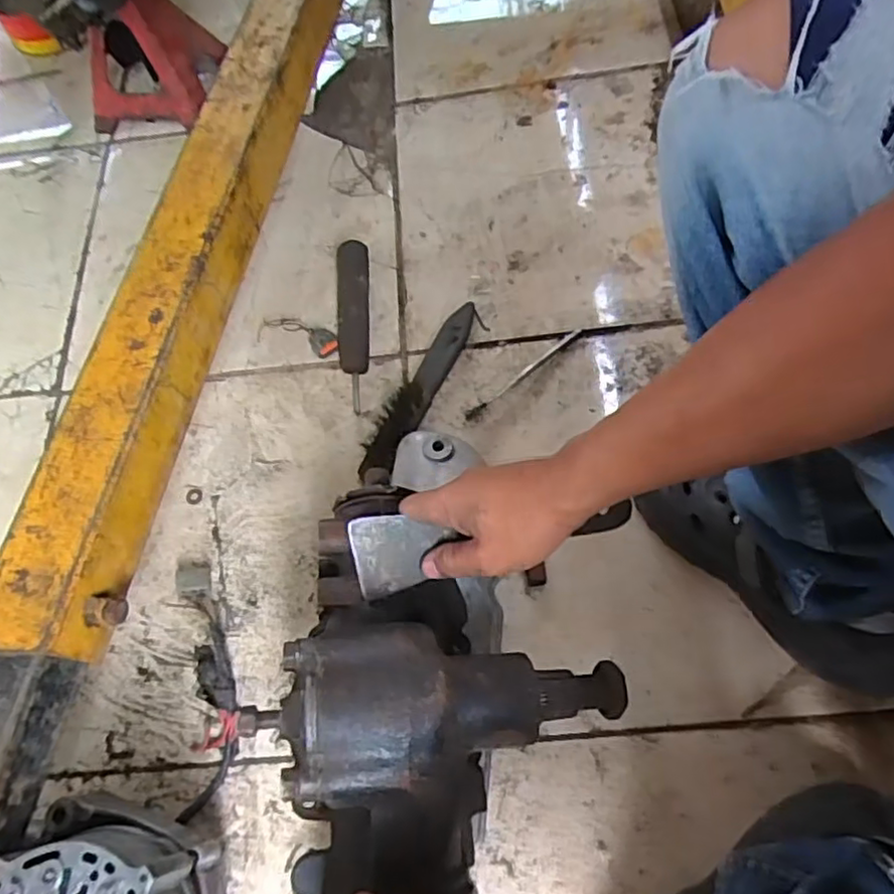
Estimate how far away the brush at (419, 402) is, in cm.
68.6
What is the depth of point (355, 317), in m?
0.711
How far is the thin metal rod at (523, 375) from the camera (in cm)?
68.9
